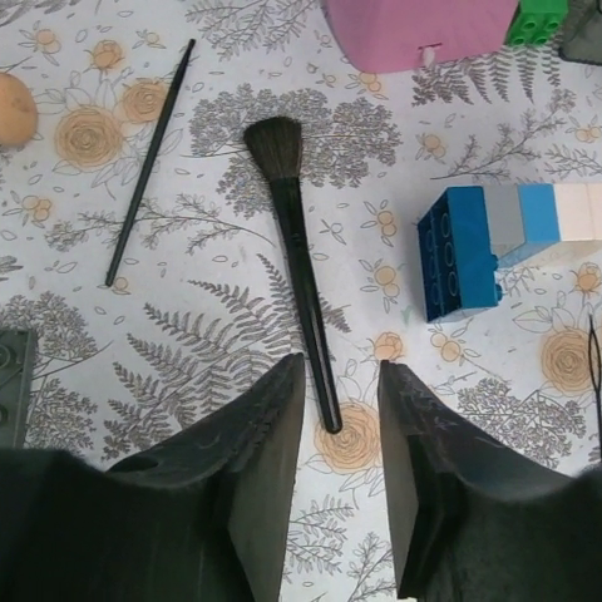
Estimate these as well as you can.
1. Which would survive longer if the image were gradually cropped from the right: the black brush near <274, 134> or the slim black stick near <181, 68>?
the slim black stick
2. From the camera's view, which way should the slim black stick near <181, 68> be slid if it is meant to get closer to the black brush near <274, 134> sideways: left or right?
right
